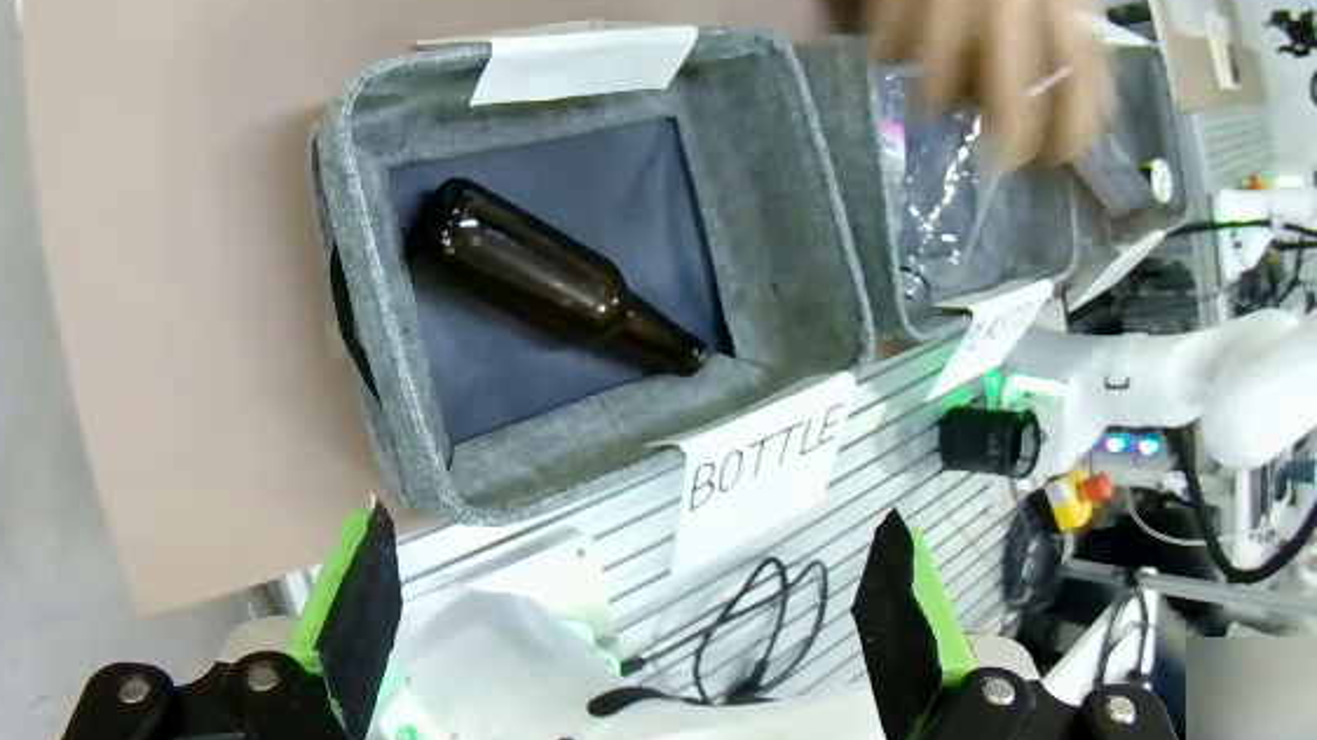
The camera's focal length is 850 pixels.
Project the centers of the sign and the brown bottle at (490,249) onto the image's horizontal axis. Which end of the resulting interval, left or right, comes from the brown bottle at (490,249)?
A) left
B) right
A) left

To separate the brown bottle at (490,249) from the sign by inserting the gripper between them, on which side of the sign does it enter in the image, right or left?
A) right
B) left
B) left

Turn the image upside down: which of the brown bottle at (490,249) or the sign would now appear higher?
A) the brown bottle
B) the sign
B) the sign

